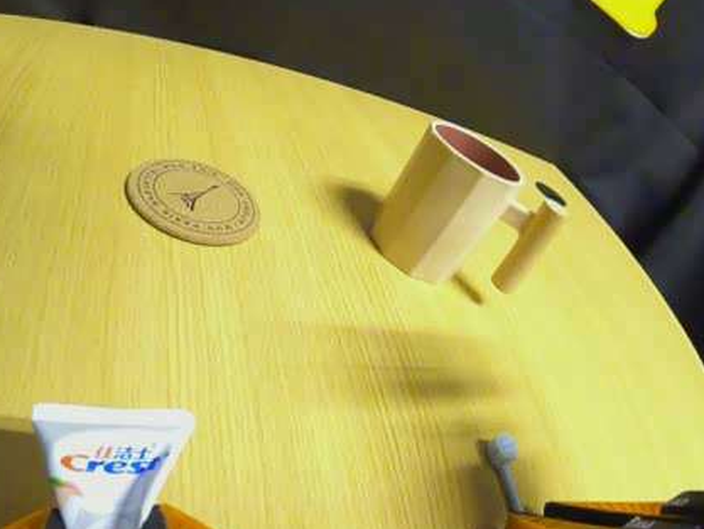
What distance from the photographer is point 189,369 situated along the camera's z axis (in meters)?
0.240

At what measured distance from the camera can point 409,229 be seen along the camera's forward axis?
392mm

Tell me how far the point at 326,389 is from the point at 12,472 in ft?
0.524

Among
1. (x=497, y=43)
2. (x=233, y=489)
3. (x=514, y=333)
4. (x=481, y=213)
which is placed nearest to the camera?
(x=233, y=489)

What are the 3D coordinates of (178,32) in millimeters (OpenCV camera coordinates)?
(-183, -320, 576)

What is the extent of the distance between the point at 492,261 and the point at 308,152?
7.99 inches

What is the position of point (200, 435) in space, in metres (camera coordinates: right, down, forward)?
(-0.060, 0.083, 0.214)

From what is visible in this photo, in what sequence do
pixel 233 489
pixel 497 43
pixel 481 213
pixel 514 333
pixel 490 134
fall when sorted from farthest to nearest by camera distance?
pixel 490 134
pixel 497 43
pixel 514 333
pixel 481 213
pixel 233 489

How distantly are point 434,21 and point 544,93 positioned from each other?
0.241m

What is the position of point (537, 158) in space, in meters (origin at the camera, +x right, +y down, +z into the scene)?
(0.337, -0.197, 0.889)

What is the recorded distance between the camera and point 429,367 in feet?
1.086

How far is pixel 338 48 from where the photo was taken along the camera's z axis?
63.6 cm

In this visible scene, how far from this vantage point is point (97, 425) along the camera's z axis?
119mm

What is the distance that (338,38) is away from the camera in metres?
0.624

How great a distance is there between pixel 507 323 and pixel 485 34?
457 mm

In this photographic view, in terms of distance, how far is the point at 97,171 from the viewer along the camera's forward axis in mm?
329

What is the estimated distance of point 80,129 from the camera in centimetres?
36.3

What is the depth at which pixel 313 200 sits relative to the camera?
0.421 metres

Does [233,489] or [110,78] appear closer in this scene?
[233,489]

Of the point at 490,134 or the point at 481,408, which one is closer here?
the point at 481,408

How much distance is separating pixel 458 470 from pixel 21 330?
241 mm

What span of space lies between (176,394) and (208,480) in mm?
48

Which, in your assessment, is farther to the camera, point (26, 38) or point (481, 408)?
point (26, 38)
